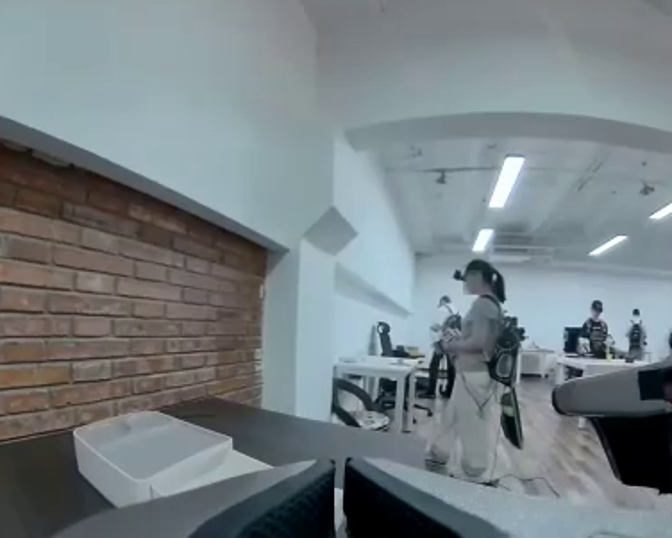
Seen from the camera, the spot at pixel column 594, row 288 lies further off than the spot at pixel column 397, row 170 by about 2.1 feet.
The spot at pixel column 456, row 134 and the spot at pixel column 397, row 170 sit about 6.5 feet from each other.
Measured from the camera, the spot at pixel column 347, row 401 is 6.5 feet away.
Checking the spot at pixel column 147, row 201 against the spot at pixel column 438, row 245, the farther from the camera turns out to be the spot at pixel column 438, row 245.
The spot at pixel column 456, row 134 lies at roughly 4.6 feet from the camera.
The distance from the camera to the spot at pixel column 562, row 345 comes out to 13.2 feet.
